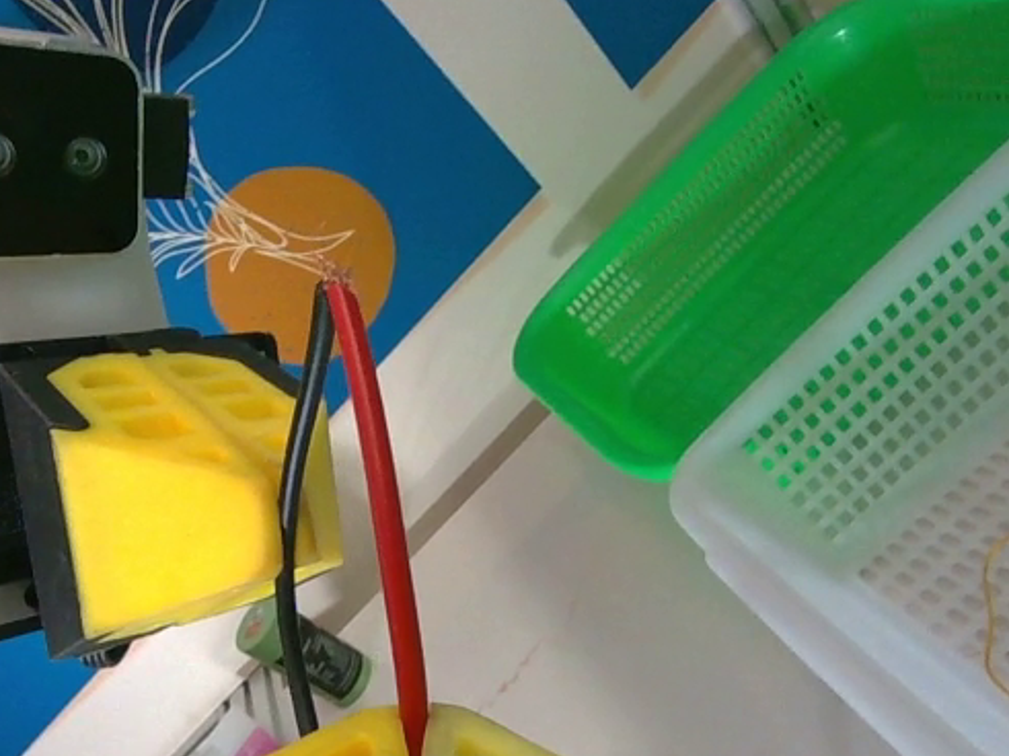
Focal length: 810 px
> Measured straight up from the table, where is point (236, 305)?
25.7 cm
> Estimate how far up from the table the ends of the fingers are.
33.3 cm
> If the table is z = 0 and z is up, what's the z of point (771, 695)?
0.0 cm
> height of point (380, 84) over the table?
28.9 cm
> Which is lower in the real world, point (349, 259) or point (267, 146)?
Point (349, 259)
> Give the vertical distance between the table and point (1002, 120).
2.0 cm
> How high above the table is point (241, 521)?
35.2 cm
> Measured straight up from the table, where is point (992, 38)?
7.2 cm
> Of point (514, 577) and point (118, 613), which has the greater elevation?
Point (118, 613)
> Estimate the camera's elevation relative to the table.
39.7 cm
